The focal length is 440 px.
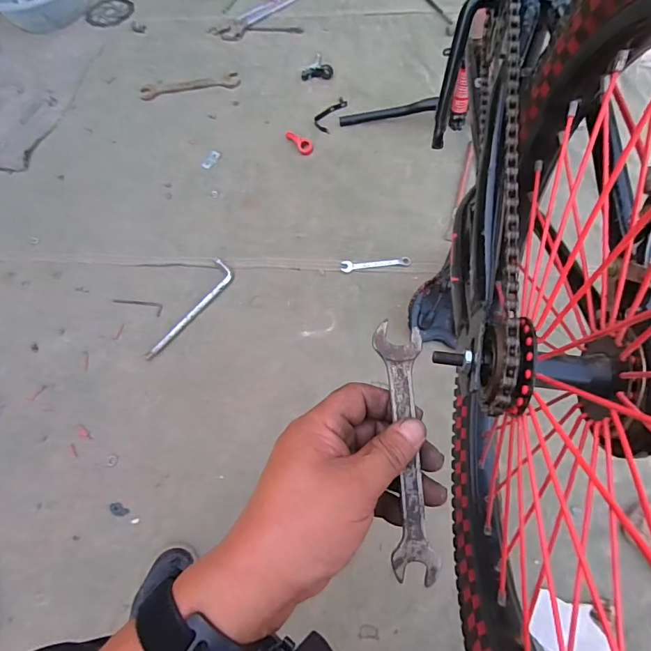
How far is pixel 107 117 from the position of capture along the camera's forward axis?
1.107m

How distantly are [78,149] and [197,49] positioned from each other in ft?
1.396

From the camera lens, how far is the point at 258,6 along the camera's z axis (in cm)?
124.1

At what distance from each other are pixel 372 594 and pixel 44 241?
948 mm

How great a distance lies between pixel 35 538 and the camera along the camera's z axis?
72.4 centimetres

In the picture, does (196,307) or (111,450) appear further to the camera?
(196,307)

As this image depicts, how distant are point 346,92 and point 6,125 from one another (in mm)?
854

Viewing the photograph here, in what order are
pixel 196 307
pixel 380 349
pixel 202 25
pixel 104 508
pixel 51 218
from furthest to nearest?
pixel 202 25 > pixel 51 218 > pixel 196 307 > pixel 104 508 > pixel 380 349

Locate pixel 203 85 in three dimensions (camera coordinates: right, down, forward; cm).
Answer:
(-31.9, -62.6, 113.6)

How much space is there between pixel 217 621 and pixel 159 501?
0.605m

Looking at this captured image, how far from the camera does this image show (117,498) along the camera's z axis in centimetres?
74.4

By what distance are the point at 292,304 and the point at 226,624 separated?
0.693 m

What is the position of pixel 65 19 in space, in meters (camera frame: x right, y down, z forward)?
(-0.734, -0.864, 1.230)

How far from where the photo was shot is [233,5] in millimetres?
1246

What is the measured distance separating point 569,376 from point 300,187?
0.806 meters

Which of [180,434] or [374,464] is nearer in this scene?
[374,464]

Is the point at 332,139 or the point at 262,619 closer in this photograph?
the point at 262,619

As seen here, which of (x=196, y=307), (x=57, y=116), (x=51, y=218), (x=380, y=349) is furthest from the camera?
(x=57, y=116)

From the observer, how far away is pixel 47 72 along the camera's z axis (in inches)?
45.99

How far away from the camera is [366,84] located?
112.3 centimetres

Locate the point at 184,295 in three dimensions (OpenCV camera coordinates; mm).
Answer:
(-290, -62, 895)

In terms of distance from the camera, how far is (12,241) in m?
0.948

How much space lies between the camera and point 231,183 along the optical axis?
1.010 meters
